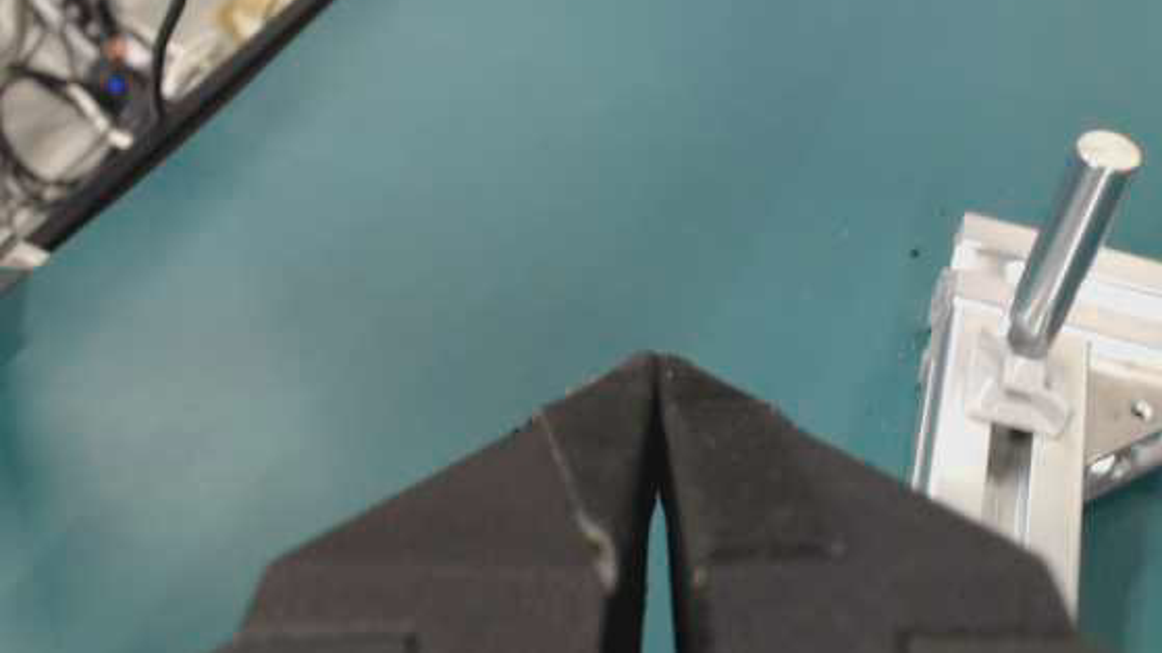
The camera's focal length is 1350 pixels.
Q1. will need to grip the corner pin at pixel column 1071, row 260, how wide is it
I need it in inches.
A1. Around 0.4 in.

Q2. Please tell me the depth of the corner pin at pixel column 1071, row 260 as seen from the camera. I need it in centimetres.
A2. Around 25.7 cm.

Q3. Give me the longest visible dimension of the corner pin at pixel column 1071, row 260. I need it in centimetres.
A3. Around 4.9 cm.

